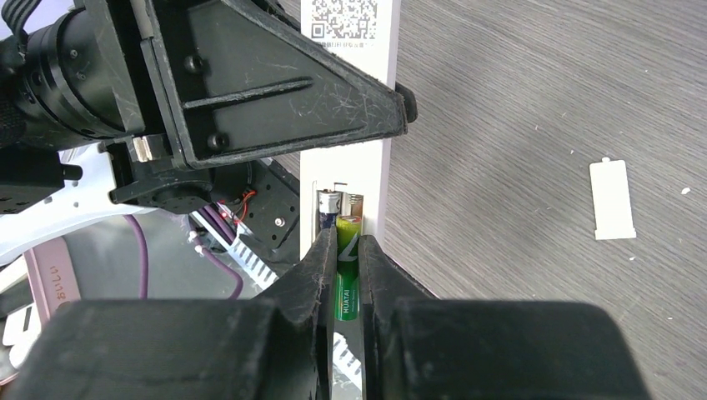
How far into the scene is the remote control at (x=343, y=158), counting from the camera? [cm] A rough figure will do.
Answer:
15cm.
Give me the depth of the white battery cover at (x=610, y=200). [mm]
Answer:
285mm.
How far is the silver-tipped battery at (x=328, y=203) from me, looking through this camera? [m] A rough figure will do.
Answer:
0.15m.
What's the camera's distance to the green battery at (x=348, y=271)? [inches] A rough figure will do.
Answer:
5in.
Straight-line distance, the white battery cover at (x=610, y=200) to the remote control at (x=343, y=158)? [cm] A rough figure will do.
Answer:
25cm.
